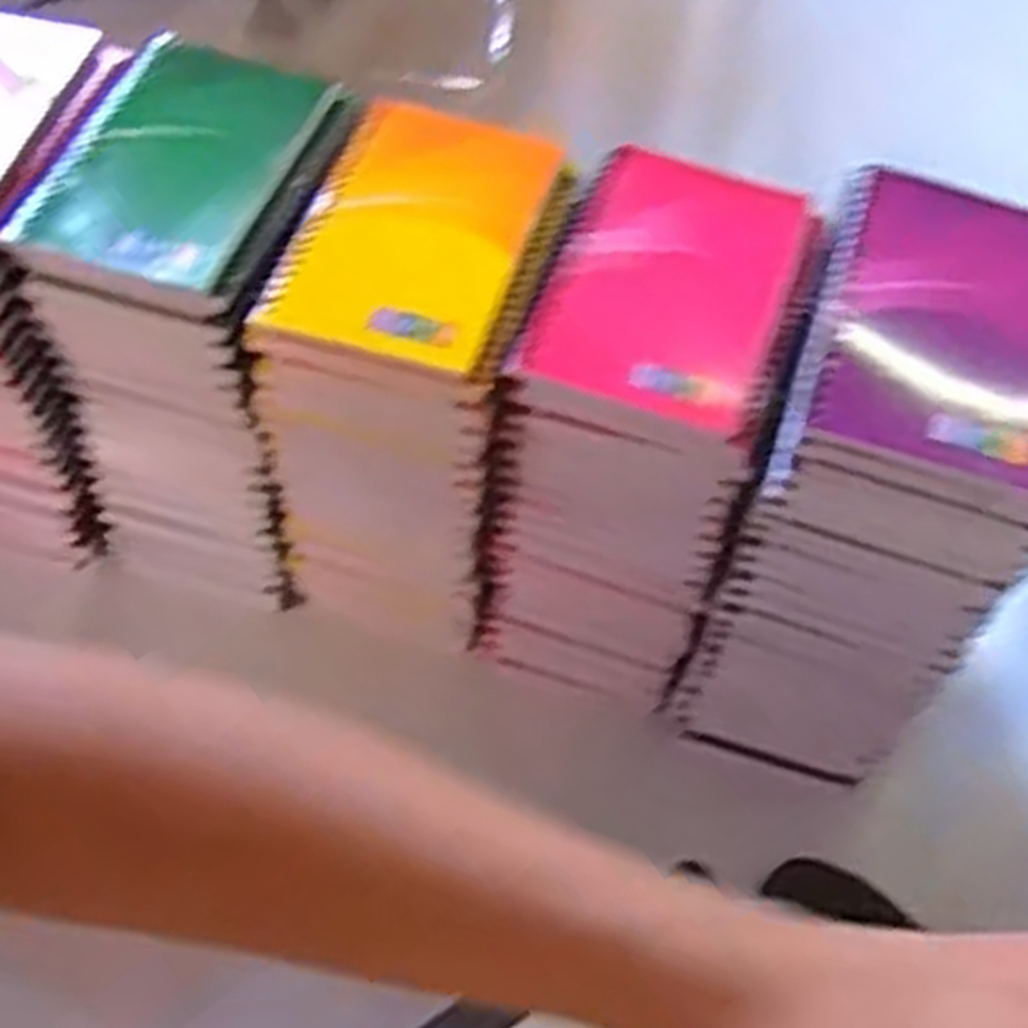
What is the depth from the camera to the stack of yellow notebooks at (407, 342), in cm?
58.3
